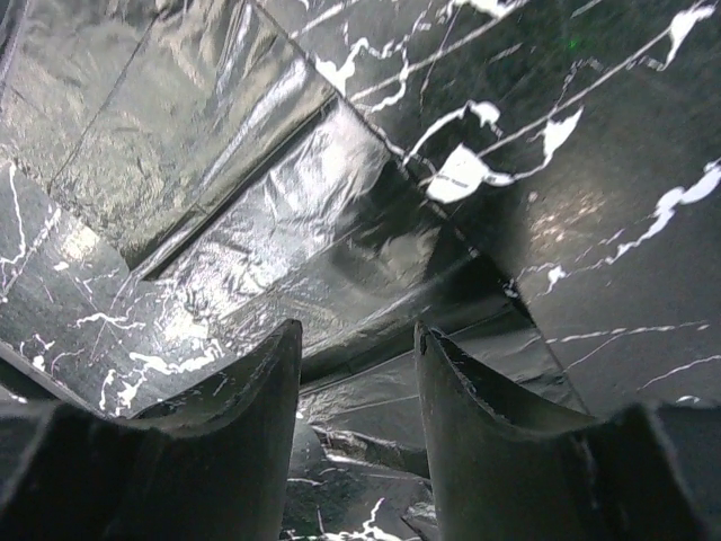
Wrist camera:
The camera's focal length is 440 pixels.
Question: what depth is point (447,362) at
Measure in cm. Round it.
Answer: 10

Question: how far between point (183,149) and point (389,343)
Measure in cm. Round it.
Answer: 10

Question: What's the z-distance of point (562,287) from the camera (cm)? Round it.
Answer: 14

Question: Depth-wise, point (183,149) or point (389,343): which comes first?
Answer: point (183,149)

